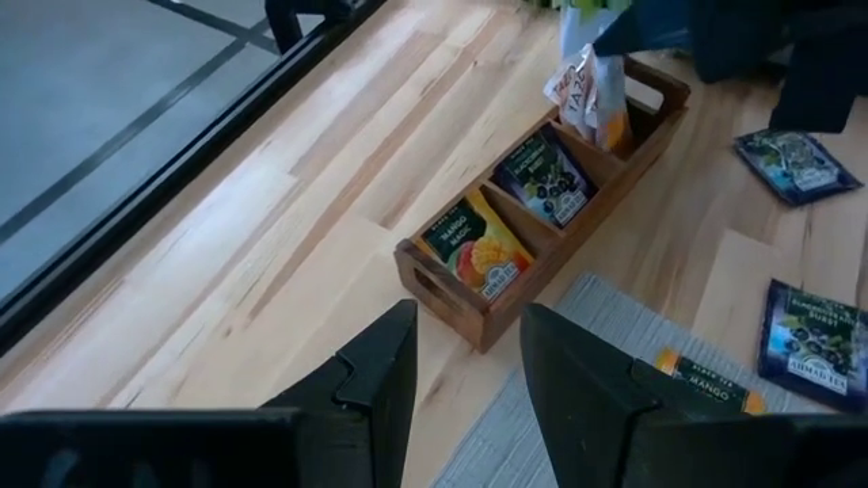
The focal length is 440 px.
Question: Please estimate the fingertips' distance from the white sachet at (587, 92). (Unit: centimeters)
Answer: 25.8

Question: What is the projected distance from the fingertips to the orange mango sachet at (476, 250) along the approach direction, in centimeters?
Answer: 18.0

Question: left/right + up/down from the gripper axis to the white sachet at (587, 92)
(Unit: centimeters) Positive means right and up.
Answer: (9.6, 5.3)

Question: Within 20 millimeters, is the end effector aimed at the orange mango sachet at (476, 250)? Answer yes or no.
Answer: no

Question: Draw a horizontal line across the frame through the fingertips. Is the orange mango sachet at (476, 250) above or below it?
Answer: above

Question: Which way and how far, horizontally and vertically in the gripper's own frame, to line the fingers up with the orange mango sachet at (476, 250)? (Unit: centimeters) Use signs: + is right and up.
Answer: (1.6, -4.6)

